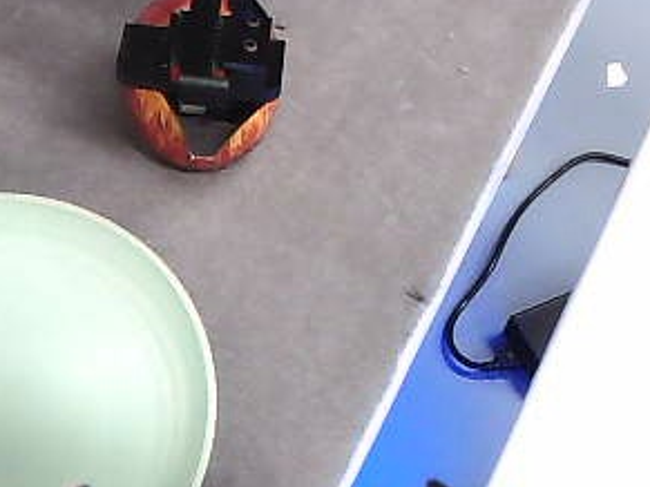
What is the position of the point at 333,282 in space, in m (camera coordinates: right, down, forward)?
(0.004, 0.018, 0.459)

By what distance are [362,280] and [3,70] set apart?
21.2cm

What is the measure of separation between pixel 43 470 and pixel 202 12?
0.194 meters

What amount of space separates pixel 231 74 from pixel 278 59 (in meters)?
0.022

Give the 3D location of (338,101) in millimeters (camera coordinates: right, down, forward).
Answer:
(6, -70, 507)

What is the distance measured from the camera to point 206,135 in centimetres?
44.8

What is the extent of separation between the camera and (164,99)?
1.405ft

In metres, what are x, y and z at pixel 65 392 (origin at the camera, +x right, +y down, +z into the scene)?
(-0.111, 0.063, 0.425)

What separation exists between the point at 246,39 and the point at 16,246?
148 mm

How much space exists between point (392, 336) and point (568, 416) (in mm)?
81

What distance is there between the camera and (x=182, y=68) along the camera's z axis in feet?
1.275

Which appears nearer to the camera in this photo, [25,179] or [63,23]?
[25,179]

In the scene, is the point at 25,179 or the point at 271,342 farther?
the point at 25,179

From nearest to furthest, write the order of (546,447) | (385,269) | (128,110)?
(546,447) < (385,269) < (128,110)

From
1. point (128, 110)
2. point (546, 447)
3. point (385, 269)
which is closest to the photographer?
point (546, 447)

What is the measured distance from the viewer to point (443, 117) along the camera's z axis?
19.89 inches

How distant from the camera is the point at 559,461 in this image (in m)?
0.416

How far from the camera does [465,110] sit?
50.7 cm

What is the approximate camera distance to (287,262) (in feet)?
1.521

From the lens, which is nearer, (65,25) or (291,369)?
(291,369)

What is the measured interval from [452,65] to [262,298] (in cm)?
15.9

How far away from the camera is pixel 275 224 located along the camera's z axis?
473 mm

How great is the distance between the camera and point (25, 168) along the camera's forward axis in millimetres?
481
